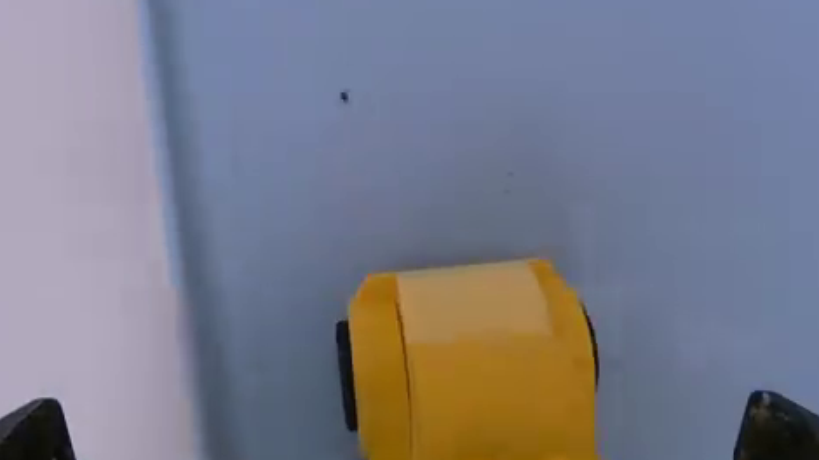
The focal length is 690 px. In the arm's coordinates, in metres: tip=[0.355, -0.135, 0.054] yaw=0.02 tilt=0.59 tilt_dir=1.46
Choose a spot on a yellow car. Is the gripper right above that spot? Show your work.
Yellow car: at (494, 427)
Going straight down, the gripper lands at: (389, 387)
Error right in the image ≈ 0.019 m
Error up in the image ≈ -0.005 m
Image right, in the arm's axes = (cos(yaw), sin(yaw)) = (cos(0.02), sin(0.02)) = (1.000, 0.020)
Image up, in the arm's axes = (-sin(yaw), cos(yaw)) = (-0.020, 1.000)
Move = error right × image right + error up × image up = 0.019 × (1.000, 0.020) + (-0.005) × (-0.020, 1.000) = (0.019, -0.005) m
Target = tip + move = (0.355, -0.135) + (0.019, -0.005) = (0.374, -0.140) m
Distance to move = √(0.019² + (-0.005)²) = 0.01965 m
Lined up (within 0.02 m)? 0.01965 < 0.02, so yes
